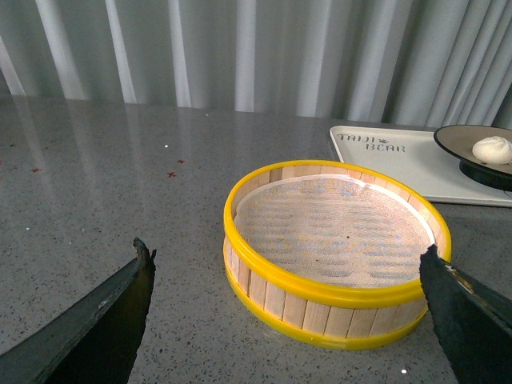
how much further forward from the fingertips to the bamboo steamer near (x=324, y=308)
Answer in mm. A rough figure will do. The bamboo steamer: 90 mm.
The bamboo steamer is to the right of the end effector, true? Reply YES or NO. YES
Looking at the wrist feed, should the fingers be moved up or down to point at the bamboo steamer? Down, toward the bamboo steamer.
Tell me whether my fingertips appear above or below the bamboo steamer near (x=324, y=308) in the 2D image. In the 2D image, the fingertips are above the bamboo steamer near (x=324, y=308).
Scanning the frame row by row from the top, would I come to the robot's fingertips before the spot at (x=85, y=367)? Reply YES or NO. YES.
